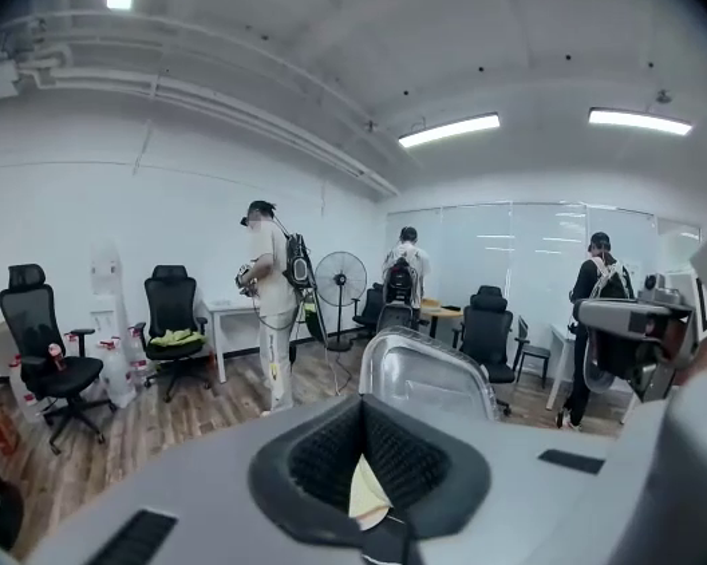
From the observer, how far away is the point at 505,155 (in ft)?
7.86

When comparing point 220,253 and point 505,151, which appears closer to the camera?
point 220,253

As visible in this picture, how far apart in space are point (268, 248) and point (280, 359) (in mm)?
746

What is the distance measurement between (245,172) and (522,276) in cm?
381.6

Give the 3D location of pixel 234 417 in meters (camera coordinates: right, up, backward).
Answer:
(-0.900, -0.997, -1.200)

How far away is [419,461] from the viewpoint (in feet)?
0.20

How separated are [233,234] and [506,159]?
3906 mm

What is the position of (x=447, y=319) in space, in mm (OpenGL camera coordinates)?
(1491, -568, -2972)

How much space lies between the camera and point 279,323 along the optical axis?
128.6cm

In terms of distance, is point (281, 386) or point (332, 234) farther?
point (332, 234)

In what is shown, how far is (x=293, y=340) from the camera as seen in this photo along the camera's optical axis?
2844 millimetres

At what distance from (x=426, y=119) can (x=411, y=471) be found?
3677 mm

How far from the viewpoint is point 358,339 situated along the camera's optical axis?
3.31m

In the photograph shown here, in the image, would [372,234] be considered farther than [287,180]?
Yes

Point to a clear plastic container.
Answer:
(426, 375)

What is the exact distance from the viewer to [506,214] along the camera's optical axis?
2.44 meters

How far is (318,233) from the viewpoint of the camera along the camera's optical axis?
3.00 metres

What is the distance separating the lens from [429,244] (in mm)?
3219
